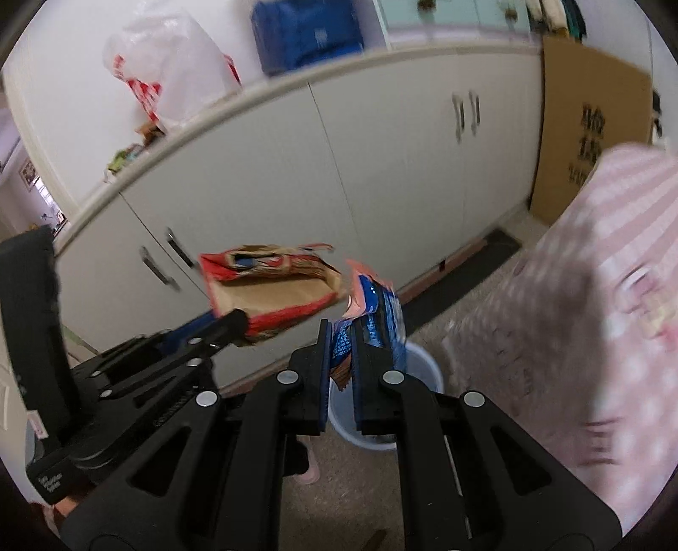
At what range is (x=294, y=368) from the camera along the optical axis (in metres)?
0.086

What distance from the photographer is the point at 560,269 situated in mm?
124

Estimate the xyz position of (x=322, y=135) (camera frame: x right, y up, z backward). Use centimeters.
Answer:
(-3.4, 23.4, -44.4)

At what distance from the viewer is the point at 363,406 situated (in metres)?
0.068

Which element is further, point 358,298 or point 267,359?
point 267,359

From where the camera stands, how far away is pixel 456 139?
0.588m

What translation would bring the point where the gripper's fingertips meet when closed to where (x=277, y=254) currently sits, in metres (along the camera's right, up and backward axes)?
(-0.047, 0.042, -0.059)

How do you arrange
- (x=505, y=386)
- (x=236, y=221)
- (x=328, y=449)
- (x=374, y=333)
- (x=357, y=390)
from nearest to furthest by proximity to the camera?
(x=357, y=390), (x=374, y=333), (x=505, y=386), (x=236, y=221), (x=328, y=449)

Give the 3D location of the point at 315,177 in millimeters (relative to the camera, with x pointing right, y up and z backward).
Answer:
(-49, 165, -491)

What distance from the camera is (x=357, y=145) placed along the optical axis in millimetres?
488

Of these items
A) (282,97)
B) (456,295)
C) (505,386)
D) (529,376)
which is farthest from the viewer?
(456,295)

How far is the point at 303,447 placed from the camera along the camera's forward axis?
62.7 centimetres

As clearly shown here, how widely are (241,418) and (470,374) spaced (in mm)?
418

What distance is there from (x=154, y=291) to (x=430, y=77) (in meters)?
0.768

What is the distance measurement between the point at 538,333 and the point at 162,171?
0.530 metres

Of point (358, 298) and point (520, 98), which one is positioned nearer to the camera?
point (358, 298)

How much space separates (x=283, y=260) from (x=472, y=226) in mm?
867

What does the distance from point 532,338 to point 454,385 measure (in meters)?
0.369

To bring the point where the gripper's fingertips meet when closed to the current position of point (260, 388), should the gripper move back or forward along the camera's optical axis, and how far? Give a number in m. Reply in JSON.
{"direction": "back", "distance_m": 0.059}

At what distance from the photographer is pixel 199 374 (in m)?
0.095

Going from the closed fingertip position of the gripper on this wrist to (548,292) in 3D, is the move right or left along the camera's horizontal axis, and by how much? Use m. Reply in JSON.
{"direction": "right", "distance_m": 0.141}

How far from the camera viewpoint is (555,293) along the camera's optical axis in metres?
0.127

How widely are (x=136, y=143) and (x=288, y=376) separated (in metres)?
0.880

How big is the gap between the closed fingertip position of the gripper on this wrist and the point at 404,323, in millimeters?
783

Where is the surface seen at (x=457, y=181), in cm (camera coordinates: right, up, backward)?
(33.9, 23.4, -68.2)

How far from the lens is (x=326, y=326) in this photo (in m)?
0.111

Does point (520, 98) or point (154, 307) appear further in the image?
point (520, 98)
